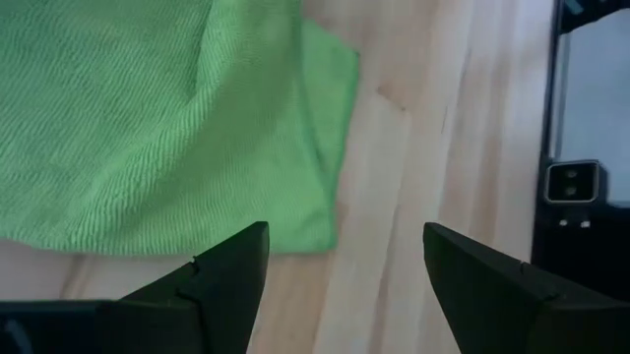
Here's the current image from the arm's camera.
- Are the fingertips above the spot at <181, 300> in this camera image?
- Yes.
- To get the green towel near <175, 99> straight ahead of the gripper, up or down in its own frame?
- In the tool frame, the vertical direction toward the green towel near <175, 99> is up.
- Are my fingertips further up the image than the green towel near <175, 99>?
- No.
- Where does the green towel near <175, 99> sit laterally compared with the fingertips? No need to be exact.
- The side-to-side move that centers the gripper on the green towel near <175, 99> is 9 cm to the left.
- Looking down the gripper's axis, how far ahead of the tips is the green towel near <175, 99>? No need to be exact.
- For the fingertips to be even with the green towel near <175, 99>, the arm must advance 9 cm.
